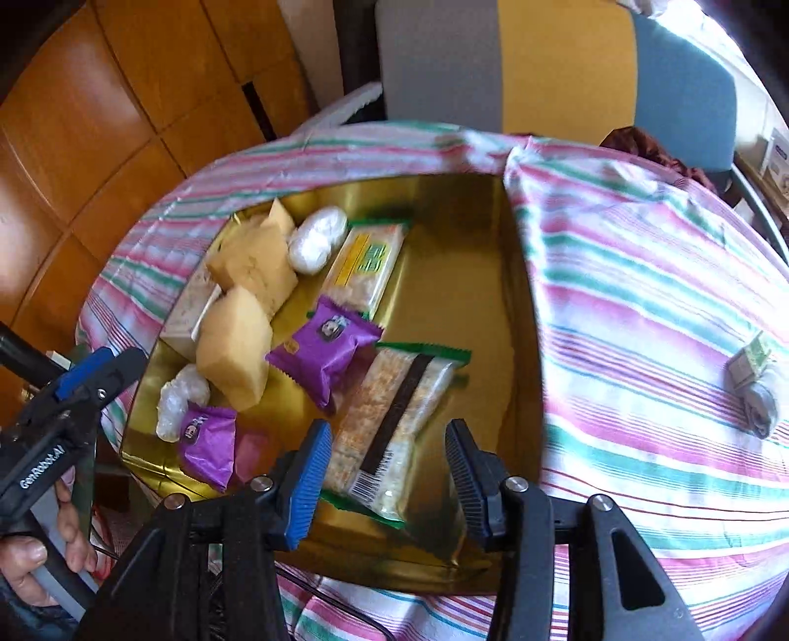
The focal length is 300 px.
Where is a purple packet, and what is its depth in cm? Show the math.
Position in the image: (316, 357)
Edge pixels: (299, 384), (348, 310)
Size in pixels = √((348 - 299)² + (384 - 310)²) = 89 px
Physical size ≈ 6.0 cm
Depth = focal length × physical size / size in pixels = 300 × 6.0 / 89 = 20.2 cm
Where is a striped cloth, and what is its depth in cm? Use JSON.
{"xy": [612, 339], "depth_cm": 17.7}
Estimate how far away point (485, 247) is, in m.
0.24
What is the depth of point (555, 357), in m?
0.18
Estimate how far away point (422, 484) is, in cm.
16.2
